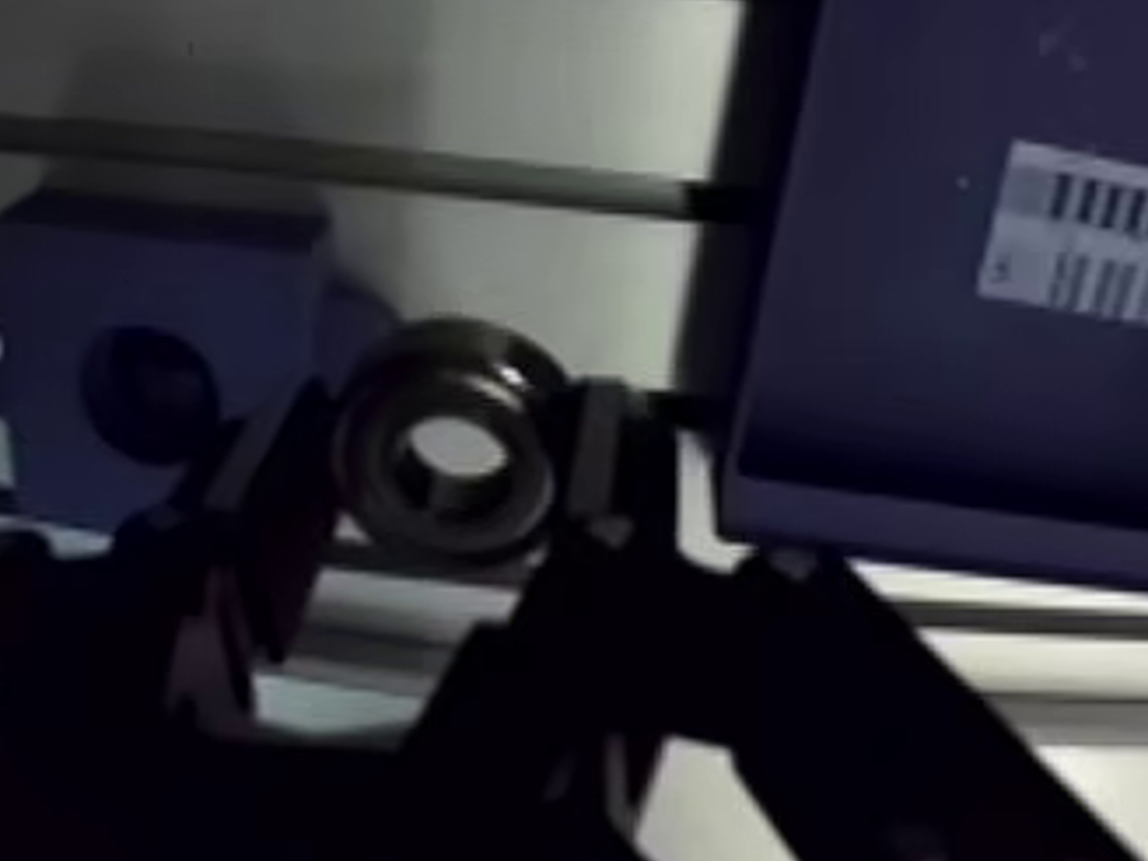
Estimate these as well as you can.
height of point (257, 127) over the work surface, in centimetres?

0.0 cm

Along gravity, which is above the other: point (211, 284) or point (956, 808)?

point (956, 808)

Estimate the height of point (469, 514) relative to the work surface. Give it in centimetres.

12.6 cm

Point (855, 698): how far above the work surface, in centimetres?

19.0 cm

